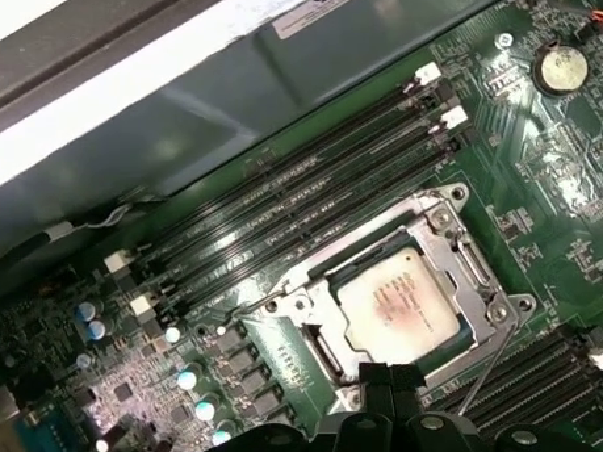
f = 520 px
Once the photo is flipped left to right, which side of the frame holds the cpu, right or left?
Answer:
left
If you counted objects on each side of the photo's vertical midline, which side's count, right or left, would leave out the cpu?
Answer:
left
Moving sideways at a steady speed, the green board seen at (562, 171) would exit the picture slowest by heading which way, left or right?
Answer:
left
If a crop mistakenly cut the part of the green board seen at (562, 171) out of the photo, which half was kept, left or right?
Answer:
left
